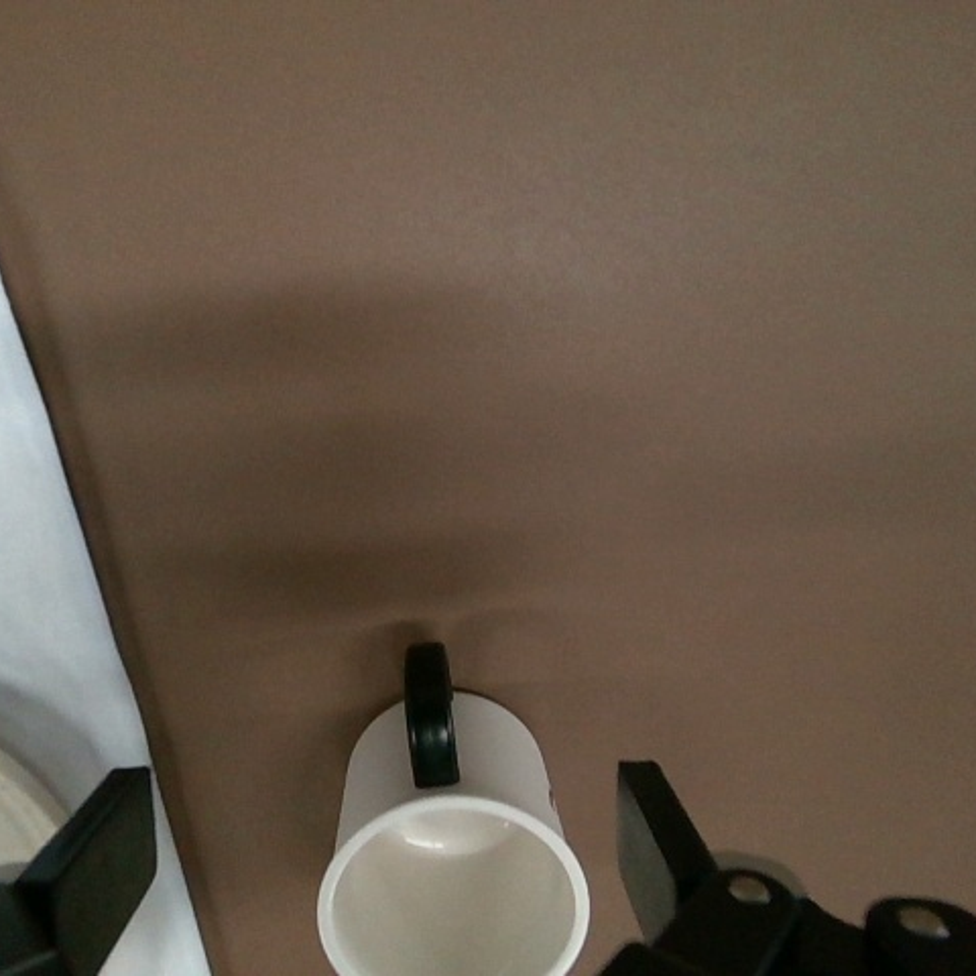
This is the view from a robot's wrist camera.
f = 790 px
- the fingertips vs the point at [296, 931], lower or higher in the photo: Higher.
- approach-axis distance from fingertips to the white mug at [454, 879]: 17.2 centimeters.
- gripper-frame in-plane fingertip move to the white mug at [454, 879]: Right by 2.0 centimeters, down by 13.5 centimeters.
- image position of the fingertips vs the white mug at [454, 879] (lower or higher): Higher.
